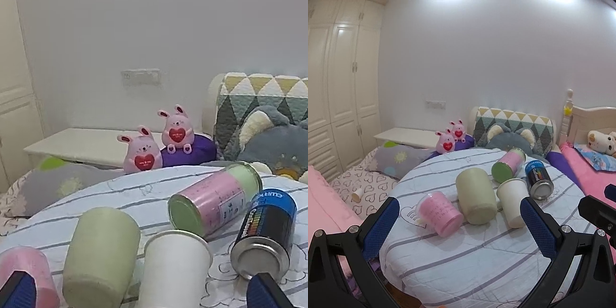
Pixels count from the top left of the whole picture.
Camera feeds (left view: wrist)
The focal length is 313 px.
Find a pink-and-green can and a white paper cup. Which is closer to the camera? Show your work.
Pink-and-green can: at (216, 199), depth ≈ 38.0 cm
White paper cup: at (173, 280), depth ≈ 26.7 cm
Comparison: 26.7 < 38.0
Answer: white paper cup
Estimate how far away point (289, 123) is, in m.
0.956
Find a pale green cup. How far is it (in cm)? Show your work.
Position in the image: (99, 260)
Edge pixels: (66, 254), (135, 269)
Size in the image = sqrt((135 - 66)^2 + (269 - 254)^2) = 71 px
Actual size ≈ 7.1 cm
Depth = focal length * actual size / size in the image = 313 * 7.1 / 71 = 31.3 cm
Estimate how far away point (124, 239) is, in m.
0.326
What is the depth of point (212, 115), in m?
1.155
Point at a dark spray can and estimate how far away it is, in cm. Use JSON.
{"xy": [266, 235], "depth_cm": 28.9}
